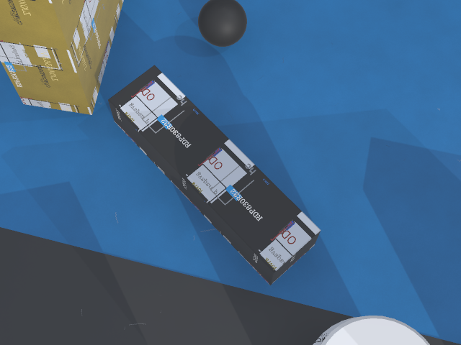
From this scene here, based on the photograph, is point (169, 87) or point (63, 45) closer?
point (63, 45)

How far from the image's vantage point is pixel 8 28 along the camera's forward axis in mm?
454

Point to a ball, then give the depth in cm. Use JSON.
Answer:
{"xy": [222, 22], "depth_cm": 54.7}

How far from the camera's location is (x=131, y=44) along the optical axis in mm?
580

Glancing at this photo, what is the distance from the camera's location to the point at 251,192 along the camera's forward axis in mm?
491

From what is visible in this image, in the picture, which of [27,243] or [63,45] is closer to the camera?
[63,45]

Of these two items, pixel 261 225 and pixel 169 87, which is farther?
pixel 169 87

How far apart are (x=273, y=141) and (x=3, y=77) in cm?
22.4

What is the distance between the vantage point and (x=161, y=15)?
59.2 cm

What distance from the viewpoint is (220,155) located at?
1.644 feet

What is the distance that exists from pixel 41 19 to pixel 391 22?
30.0cm

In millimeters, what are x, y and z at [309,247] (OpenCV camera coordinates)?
(57, 54, 504)

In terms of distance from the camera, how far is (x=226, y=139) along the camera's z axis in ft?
1.661

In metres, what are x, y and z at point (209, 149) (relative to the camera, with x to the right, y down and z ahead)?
(-0.015, -0.017, 0.503)

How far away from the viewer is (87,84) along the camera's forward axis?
0.525m

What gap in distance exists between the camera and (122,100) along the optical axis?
20.36 inches

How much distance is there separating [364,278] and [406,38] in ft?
0.696

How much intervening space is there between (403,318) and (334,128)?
0.510 ft
